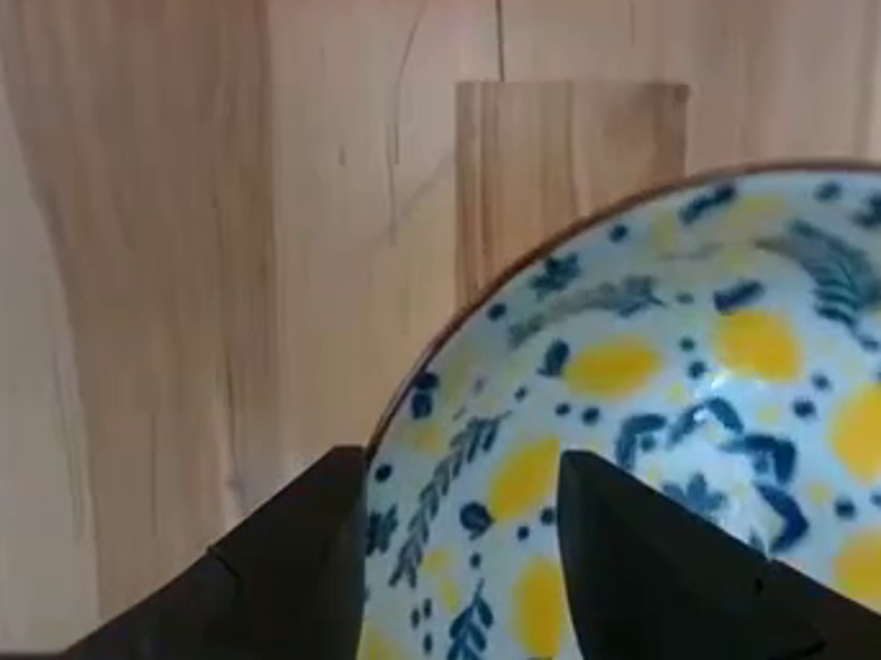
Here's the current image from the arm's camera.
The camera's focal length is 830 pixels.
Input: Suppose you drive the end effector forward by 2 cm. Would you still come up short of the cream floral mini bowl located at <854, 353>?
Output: yes
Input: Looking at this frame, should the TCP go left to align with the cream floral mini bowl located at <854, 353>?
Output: no
